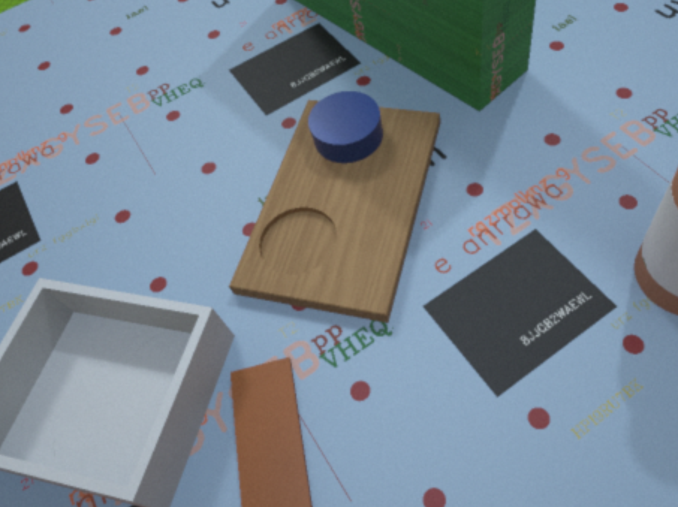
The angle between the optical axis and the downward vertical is 33 deg.
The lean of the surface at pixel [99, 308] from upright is 0 deg.
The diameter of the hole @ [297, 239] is 0.039 meters.
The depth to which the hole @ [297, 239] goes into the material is 0.004 meters.
